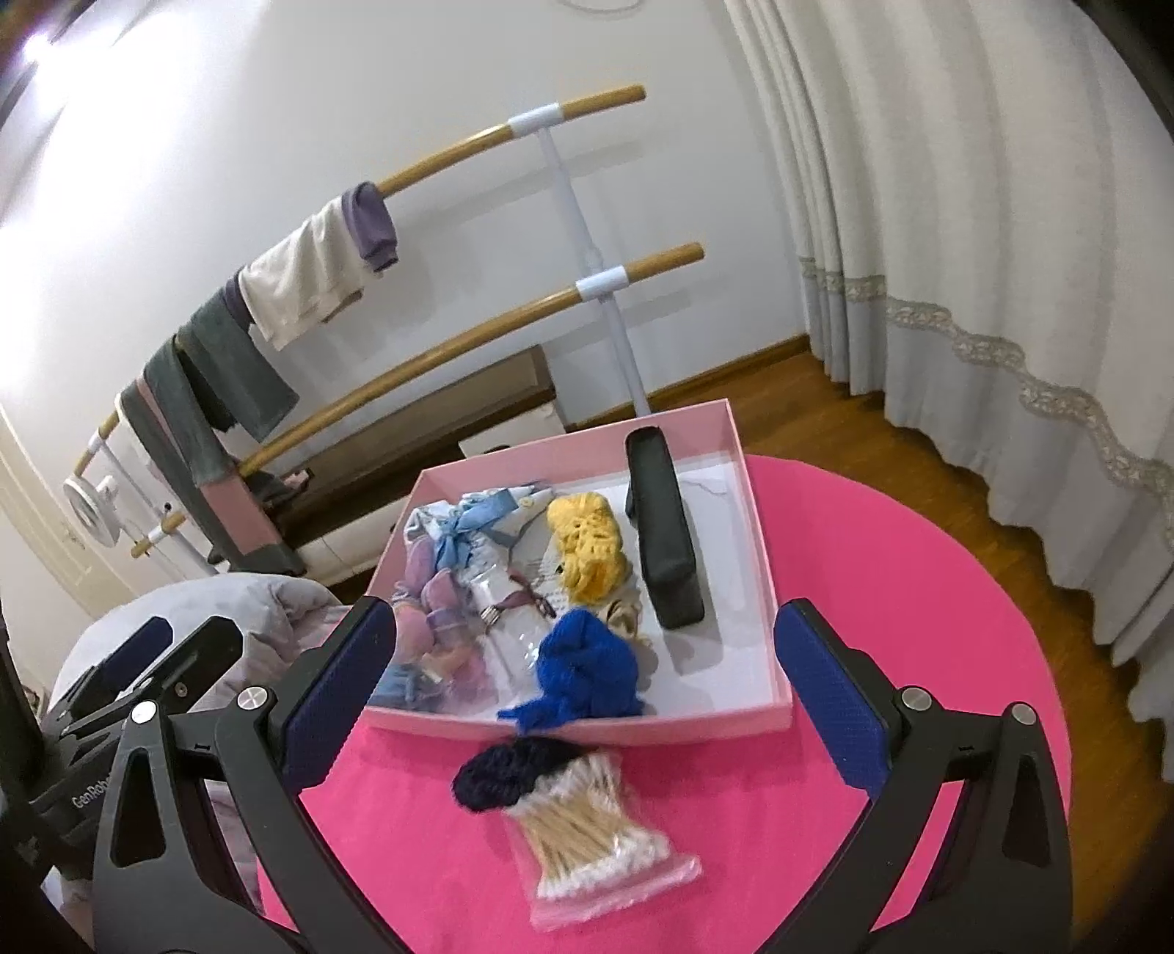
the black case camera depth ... 271 mm
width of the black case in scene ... 29 mm
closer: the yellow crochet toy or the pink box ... the pink box
